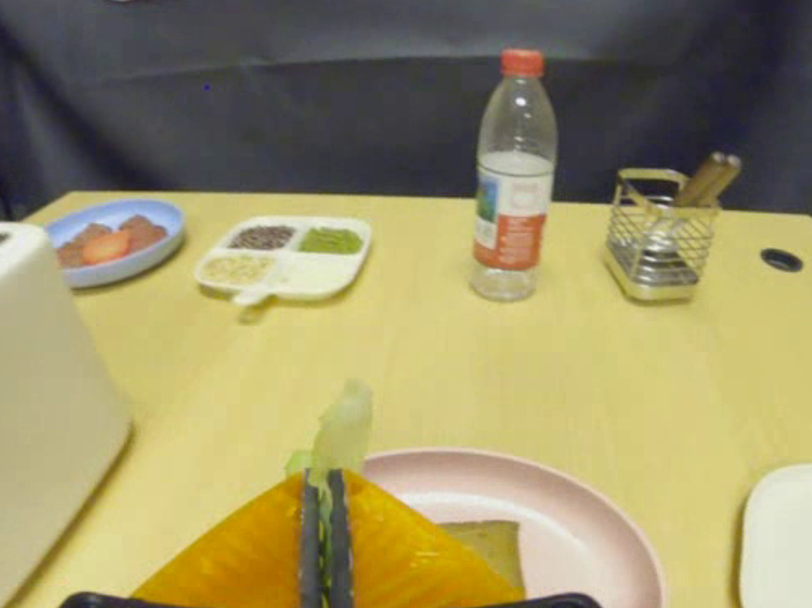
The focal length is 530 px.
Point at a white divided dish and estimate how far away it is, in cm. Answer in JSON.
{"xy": [286, 256], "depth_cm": 52.6}
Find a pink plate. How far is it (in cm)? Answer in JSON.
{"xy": [576, 535], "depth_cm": 19.4}
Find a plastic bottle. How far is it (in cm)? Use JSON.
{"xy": [514, 178], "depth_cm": 39.3}
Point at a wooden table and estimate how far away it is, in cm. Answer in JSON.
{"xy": [560, 364], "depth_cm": 35.2}
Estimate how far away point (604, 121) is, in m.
0.70
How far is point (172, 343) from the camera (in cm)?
40.5
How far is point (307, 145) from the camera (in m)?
0.80
